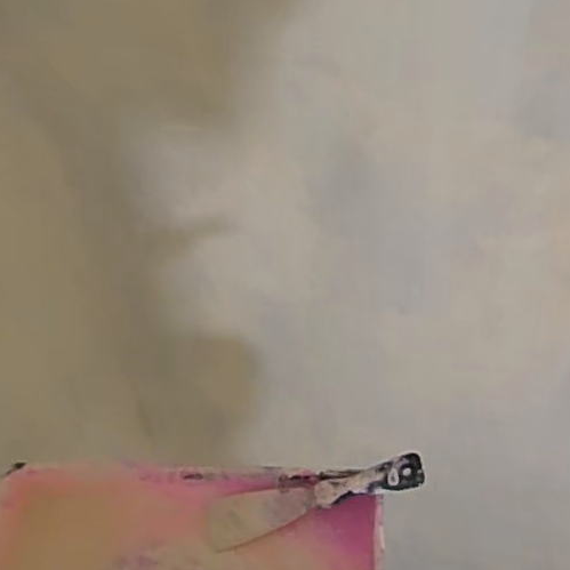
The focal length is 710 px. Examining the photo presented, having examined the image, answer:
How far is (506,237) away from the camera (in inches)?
38.82

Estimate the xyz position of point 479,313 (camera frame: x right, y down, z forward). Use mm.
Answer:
(306, 46, 1117)

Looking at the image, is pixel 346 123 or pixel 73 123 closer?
pixel 346 123

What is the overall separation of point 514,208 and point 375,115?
22.0cm

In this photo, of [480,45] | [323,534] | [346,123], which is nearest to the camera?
[323,534]

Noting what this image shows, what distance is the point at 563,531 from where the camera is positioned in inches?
72.81

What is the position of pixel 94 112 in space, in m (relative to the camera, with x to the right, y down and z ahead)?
(-0.267, -0.241, 1.020)

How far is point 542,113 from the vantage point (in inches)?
32.22

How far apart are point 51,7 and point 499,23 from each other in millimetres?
538

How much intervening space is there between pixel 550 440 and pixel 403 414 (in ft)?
2.16

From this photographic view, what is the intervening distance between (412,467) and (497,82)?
0.46 metres

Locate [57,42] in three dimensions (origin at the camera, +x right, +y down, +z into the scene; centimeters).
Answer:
(-29.2, -31.1, 94.2)

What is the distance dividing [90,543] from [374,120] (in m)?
0.60

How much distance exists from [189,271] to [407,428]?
53.3cm

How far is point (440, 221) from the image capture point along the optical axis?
1018mm

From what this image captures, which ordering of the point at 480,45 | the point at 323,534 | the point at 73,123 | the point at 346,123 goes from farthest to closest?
1. the point at 73,123
2. the point at 346,123
3. the point at 480,45
4. the point at 323,534

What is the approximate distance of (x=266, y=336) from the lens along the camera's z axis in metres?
1.33

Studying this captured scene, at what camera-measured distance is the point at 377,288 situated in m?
1.16

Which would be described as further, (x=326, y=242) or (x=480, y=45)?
(x=326, y=242)

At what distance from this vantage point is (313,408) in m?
1.45

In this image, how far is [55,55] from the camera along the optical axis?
3.125 ft

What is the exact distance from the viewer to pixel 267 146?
1.00 m

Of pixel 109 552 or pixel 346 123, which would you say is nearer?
pixel 109 552
